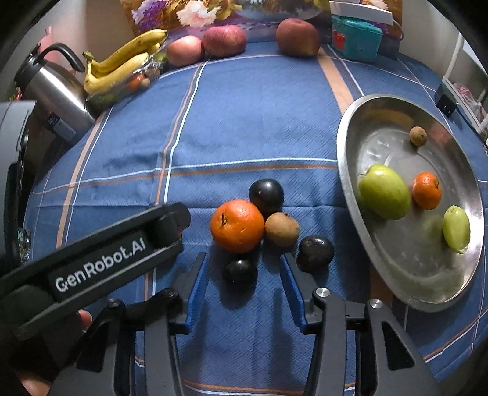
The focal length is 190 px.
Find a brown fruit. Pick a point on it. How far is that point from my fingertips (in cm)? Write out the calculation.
Where the fingertips would meet: at (244, 260), depth: about 12.9 cm
Brown fruit: at (281, 233), depth: about 12.9 cm
Ahead = object depth - fingertip depth = 12.9 - 12.9 = 0.0 cm
Right of the fingertips: about 2.6 cm
Down from the fingertips: about -2.0 cm
Total distance = sqrt(ahead^2 + right^2 + down^2) = sqrt(0.0^2 + 2.6^2 + (-2.0)^2) = 3.3 cm
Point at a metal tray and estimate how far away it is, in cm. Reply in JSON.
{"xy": [344, 171], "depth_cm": 12.2}
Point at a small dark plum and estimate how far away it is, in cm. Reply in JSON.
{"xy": [239, 271], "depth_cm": 12.7}
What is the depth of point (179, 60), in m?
0.25
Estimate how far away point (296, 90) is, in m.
0.19
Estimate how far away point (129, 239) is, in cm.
6.2
